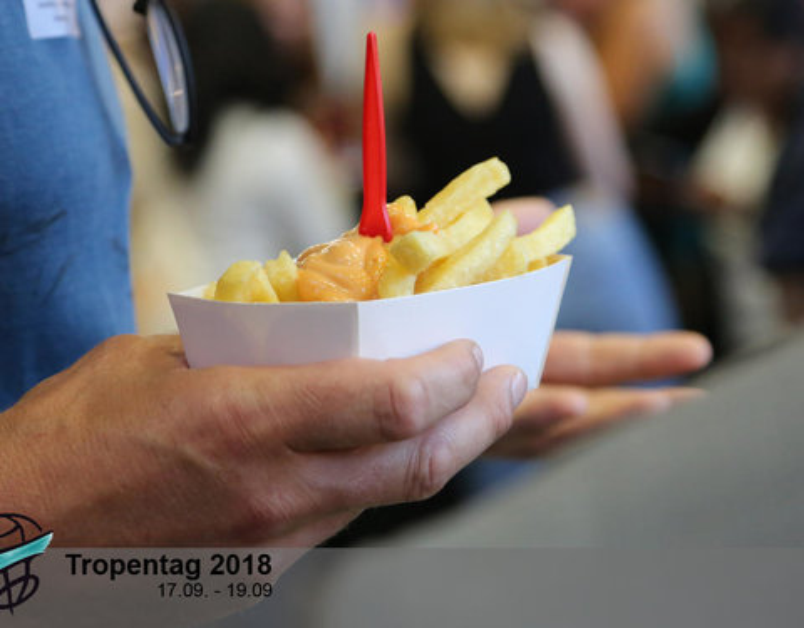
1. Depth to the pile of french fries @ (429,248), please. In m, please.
Around 0.44 m
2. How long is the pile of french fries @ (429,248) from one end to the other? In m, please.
Around 0.13 m
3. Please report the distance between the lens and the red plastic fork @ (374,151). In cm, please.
Around 43 cm
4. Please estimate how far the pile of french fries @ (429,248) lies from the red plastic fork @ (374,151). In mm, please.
Around 34 mm
